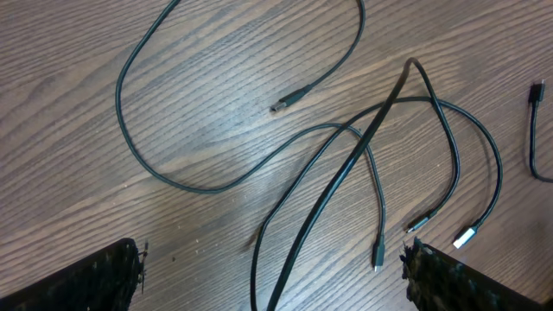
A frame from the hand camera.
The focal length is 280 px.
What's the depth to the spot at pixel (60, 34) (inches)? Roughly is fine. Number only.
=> 10
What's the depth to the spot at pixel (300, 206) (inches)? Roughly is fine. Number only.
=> 12
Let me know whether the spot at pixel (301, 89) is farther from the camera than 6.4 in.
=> yes
